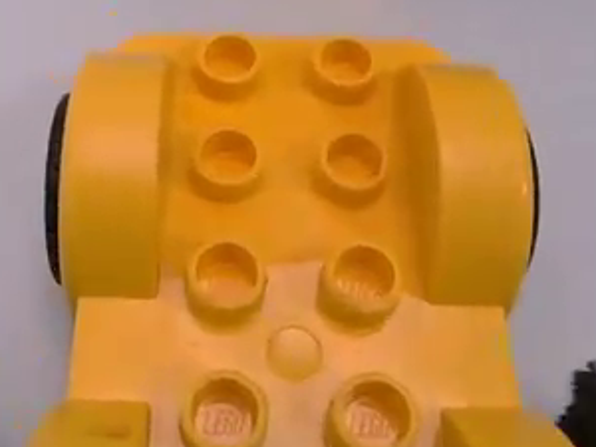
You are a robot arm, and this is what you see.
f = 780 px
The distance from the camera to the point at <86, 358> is 9 centimeters.
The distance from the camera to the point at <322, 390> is 9 centimeters.
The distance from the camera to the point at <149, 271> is 9 centimeters.
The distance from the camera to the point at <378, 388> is 9 centimeters.
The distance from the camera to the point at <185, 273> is 9 centimeters.
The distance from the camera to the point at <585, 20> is 15 centimeters.
